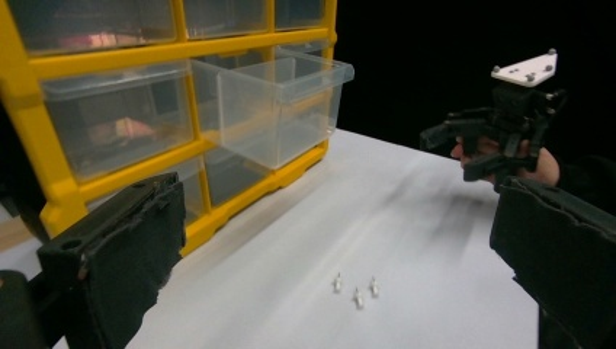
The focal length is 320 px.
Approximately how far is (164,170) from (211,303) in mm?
134

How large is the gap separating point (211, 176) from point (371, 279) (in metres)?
0.210

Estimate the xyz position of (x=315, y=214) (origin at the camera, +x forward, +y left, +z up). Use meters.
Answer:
(0.427, -0.011, -0.054)

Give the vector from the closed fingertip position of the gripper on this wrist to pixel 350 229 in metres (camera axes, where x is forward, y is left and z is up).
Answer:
(0.289, -0.045, -0.062)

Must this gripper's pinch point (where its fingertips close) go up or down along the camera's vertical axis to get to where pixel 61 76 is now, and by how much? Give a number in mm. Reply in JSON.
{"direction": "up", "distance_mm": 74}

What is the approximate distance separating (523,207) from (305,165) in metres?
0.432

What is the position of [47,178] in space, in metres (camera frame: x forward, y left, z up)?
(0.221, 0.184, -0.002)

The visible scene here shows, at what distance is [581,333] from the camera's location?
0.068 m

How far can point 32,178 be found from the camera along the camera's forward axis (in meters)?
0.239

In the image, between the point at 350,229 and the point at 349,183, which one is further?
the point at 349,183

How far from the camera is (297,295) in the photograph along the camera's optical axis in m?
0.312

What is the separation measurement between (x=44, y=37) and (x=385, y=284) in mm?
349

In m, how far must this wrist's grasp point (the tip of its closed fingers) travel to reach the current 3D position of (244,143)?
0.200

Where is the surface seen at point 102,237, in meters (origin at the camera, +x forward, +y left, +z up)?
(0.062, 0.041, -0.012)

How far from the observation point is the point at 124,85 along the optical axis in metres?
0.243

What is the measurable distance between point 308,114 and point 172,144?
136 mm

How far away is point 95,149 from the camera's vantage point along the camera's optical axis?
24.9cm

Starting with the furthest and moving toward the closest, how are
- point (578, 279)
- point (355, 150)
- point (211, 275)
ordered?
point (355, 150) → point (211, 275) → point (578, 279)

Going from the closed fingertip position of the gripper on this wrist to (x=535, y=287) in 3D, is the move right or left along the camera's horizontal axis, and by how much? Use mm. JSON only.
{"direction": "right", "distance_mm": 48}

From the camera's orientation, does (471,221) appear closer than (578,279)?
No

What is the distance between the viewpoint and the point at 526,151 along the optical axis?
339 millimetres

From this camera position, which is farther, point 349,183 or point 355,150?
point 355,150

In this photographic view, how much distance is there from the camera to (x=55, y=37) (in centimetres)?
21.0

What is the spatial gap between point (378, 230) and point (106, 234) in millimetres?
369

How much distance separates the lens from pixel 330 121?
0.350 metres

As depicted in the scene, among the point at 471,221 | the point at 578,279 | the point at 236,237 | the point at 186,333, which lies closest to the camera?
the point at 578,279

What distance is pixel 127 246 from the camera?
0.219 feet
